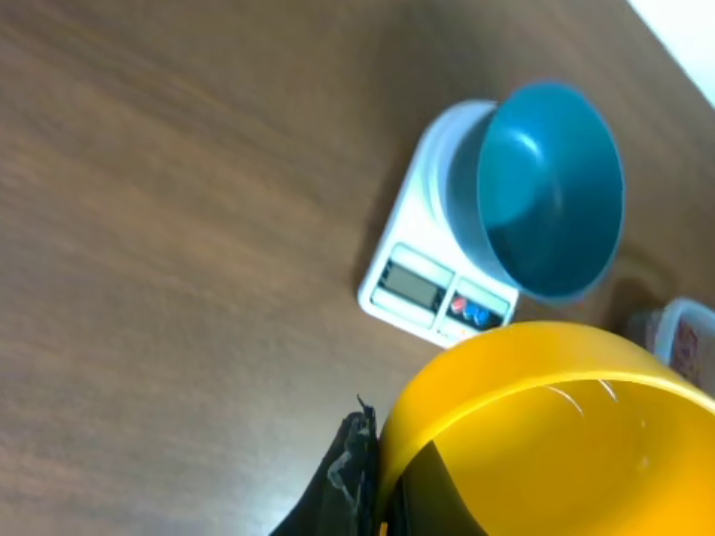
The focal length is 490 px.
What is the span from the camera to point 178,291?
0.337 meters

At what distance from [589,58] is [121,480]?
602mm

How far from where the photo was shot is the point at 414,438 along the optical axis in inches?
2.94

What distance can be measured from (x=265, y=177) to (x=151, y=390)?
0.167 meters

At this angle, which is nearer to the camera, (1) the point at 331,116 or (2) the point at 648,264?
(1) the point at 331,116

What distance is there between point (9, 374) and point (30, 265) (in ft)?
0.211

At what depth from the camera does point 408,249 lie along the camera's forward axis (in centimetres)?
39.8

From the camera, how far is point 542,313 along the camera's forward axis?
50.2 cm

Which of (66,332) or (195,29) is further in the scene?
(195,29)

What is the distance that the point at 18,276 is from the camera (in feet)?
0.976

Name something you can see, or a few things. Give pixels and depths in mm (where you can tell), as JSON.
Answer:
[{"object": "white scale", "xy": [423, 283], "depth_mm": 408}, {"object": "yellow scoop", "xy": [571, 432]}, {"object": "teal bowl", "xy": [550, 188], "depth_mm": 437}]

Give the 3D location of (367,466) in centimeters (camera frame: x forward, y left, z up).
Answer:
(7.2, -0.2, -2.9)

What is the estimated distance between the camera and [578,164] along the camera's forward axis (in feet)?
1.367

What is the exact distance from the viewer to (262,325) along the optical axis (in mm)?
364

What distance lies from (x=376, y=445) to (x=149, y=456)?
30.3 centimetres

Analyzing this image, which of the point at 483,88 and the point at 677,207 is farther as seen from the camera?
the point at 677,207

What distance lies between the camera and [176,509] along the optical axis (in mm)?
338

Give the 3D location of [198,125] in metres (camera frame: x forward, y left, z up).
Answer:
(0.342, 0.109, 0.098)
